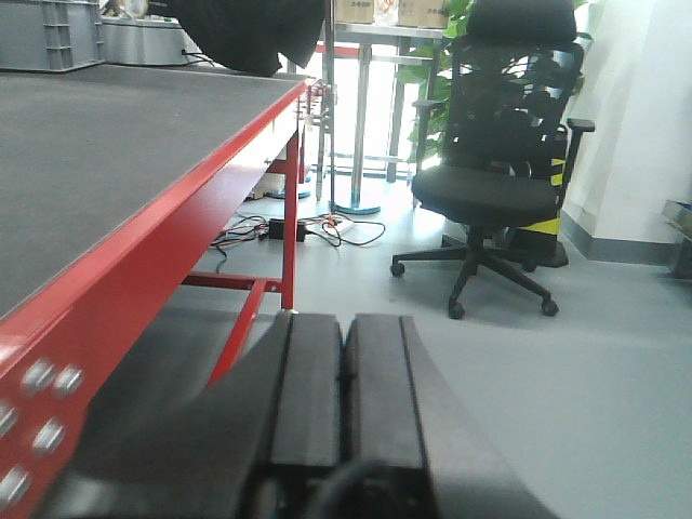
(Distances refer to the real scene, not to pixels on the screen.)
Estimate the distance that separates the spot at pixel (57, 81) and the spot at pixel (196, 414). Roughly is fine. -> 1.5 m
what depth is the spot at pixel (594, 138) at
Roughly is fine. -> 2.5 m
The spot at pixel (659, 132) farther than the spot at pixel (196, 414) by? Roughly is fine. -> 2.2 m
